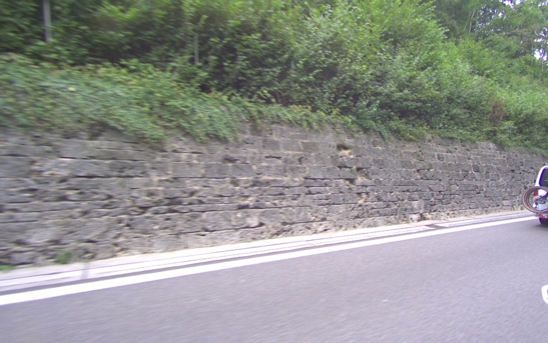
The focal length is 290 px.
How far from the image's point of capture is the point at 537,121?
1550 cm

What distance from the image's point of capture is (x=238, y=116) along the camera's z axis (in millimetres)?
6524

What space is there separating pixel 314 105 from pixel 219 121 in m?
3.25

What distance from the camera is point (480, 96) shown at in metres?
12.5

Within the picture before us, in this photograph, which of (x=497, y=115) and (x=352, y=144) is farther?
(x=497, y=115)

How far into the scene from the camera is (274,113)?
23.2 ft

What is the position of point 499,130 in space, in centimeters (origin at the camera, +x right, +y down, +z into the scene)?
(1120, -193, 1417)

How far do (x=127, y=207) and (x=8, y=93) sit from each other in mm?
2432

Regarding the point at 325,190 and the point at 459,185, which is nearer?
the point at 325,190

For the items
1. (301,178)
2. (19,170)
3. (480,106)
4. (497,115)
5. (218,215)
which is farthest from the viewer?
(497,115)

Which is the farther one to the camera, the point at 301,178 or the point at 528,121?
the point at 528,121

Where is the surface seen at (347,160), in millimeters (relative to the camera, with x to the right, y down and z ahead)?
(2036, -279, 7937)

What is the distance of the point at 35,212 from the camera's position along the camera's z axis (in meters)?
4.36

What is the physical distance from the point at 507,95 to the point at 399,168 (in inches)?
343

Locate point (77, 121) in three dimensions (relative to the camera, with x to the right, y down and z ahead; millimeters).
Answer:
(-3348, -825, 4953)

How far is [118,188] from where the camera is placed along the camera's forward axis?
500 centimetres

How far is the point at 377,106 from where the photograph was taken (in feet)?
30.1

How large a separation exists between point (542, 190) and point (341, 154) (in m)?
5.16

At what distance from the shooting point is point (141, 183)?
518cm

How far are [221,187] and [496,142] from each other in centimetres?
1335

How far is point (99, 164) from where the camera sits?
16.3ft

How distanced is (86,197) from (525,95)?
20.4 meters

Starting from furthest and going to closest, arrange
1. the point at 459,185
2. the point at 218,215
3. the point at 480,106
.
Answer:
1. the point at 480,106
2. the point at 459,185
3. the point at 218,215
